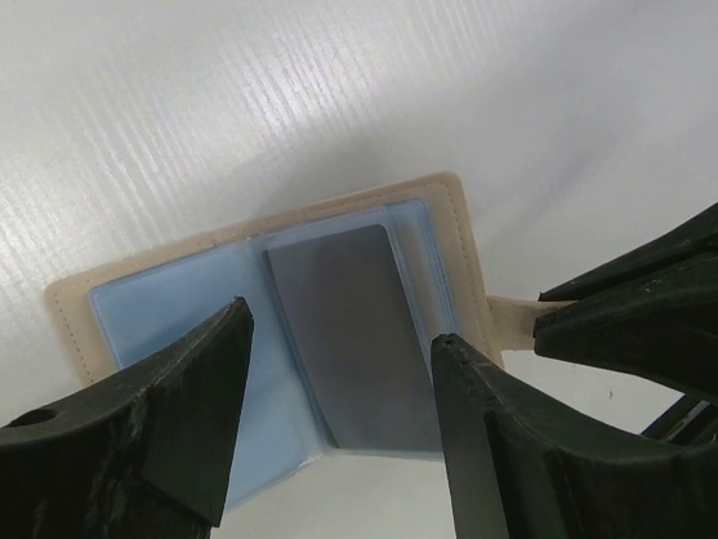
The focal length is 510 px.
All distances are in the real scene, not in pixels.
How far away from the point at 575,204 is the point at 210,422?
8.41 inches

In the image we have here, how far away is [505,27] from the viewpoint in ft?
0.76

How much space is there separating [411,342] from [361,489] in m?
0.09

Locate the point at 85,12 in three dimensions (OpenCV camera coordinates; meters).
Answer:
(-0.091, -0.086, 0.169)

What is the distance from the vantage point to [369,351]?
0.18 metres

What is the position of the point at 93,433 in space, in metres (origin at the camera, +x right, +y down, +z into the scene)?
(-0.037, 0.023, 0.070)

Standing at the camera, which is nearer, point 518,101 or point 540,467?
point 540,467

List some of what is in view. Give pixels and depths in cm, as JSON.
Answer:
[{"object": "grey card", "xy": [348, 263], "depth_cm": 17.1}, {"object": "card holder", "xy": [166, 302], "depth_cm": 17.9}]

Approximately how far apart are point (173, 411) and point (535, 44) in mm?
231

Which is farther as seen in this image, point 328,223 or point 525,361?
point 525,361

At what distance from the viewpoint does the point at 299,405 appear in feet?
0.66

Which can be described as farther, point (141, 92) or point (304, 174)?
point (304, 174)

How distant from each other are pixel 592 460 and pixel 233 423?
101mm

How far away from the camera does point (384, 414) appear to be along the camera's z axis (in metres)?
0.18

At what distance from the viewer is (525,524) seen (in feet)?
0.23

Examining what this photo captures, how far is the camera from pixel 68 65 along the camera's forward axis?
16.8cm

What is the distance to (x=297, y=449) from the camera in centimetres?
20.3

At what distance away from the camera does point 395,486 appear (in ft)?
0.74
